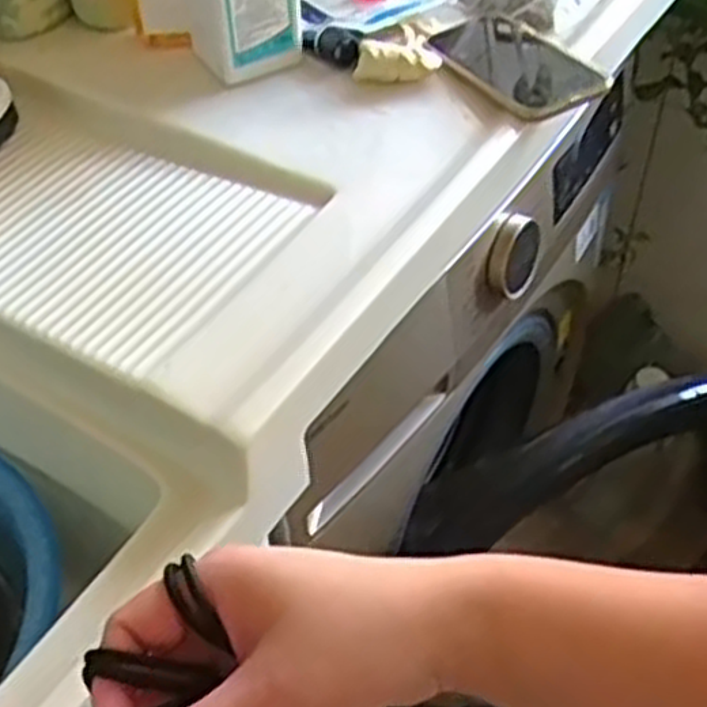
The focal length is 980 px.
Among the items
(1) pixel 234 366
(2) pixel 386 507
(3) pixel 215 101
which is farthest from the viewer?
(2) pixel 386 507

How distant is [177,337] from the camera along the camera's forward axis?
0.609m

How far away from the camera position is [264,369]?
1.941 ft

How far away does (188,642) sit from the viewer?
328 mm

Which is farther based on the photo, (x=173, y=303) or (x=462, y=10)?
(x=462, y=10)

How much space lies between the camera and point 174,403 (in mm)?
573

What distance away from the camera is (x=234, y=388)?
57.9 centimetres

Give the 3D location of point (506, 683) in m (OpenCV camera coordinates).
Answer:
(0.049, 0.106, 0.322)

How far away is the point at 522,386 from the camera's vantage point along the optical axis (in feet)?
3.608

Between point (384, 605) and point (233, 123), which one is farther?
point (233, 123)

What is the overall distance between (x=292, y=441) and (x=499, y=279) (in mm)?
300

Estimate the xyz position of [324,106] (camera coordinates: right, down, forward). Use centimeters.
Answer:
(-2.3, -19.4, 76.8)

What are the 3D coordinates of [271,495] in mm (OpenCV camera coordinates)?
(-49, 83, 574)

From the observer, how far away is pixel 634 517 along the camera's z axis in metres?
1.429

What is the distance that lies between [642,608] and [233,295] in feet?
1.261

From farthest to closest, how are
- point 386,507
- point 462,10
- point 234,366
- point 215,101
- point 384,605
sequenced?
point 386,507 → point 462,10 → point 215,101 → point 234,366 → point 384,605

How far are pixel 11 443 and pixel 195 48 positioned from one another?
0.364 metres

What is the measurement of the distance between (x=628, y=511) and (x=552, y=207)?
670 mm

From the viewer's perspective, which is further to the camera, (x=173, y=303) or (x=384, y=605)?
(x=173, y=303)

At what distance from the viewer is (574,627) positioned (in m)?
0.317

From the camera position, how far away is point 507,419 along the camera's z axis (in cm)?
112.2

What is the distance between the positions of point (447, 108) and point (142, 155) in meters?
0.240

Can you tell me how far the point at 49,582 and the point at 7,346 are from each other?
0.163 m
